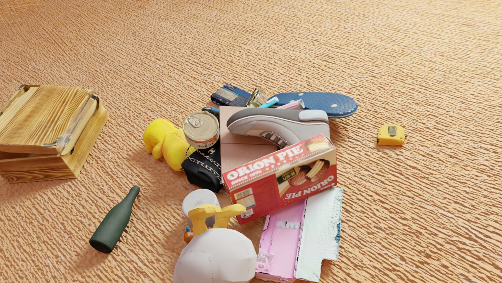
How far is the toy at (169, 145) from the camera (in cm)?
99.1
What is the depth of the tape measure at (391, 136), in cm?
89.8
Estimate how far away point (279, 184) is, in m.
0.732
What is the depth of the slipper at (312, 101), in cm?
100.8
